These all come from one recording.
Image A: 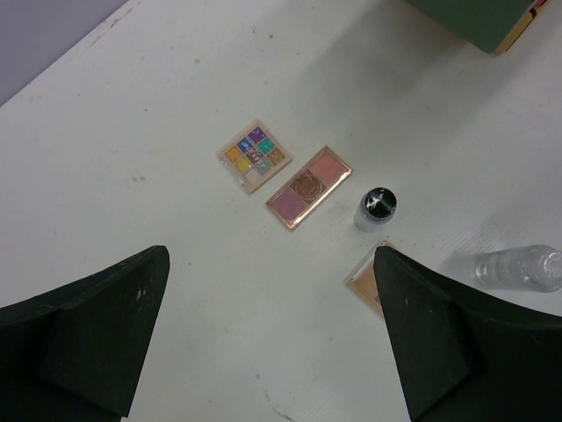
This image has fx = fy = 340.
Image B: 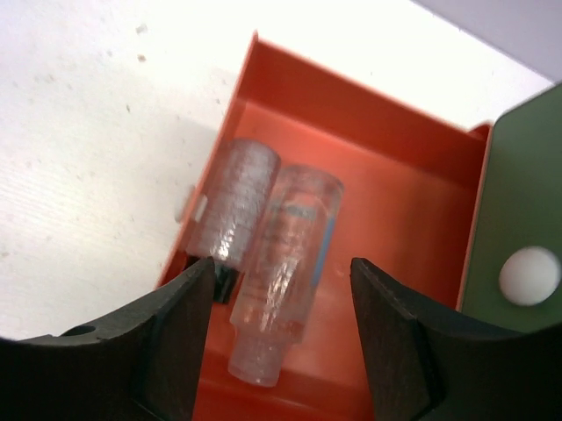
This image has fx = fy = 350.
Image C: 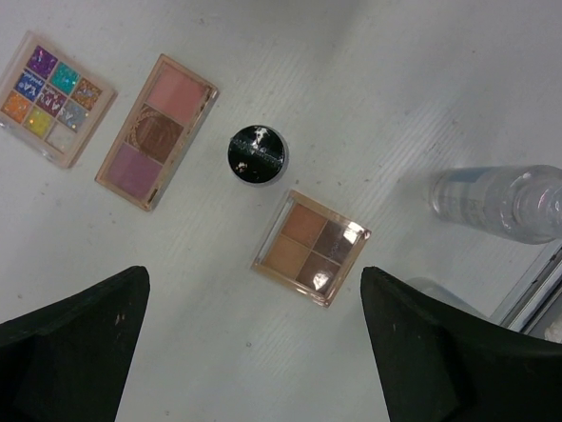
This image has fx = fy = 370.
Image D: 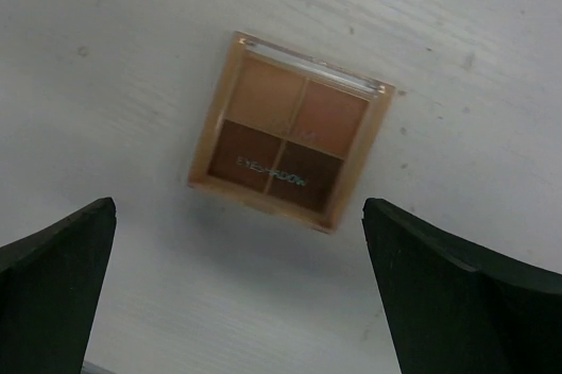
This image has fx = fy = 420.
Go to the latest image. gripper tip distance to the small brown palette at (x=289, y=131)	4 cm
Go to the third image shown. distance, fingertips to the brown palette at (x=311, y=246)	14 cm
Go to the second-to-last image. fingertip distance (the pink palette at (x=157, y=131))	17 cm
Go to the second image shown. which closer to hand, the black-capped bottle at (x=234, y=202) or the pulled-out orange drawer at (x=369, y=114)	the black-capped bottle
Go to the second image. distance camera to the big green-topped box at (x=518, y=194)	15 cm
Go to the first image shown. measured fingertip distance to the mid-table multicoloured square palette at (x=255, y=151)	30 cm
